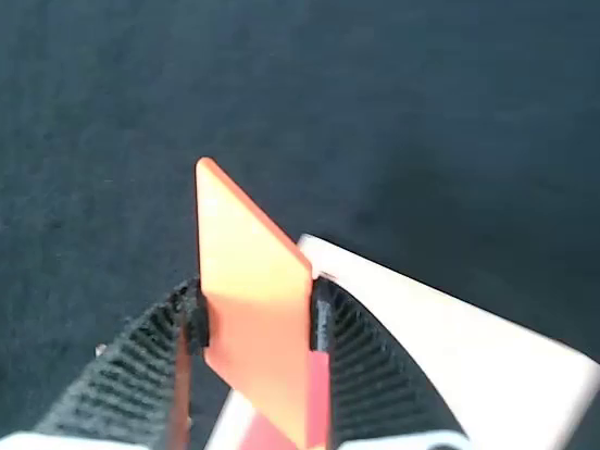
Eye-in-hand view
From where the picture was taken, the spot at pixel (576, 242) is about 20cm away.
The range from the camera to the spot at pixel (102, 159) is 21cm.
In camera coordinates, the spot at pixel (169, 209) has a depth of 21cm.
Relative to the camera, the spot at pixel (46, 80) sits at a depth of 21cm.
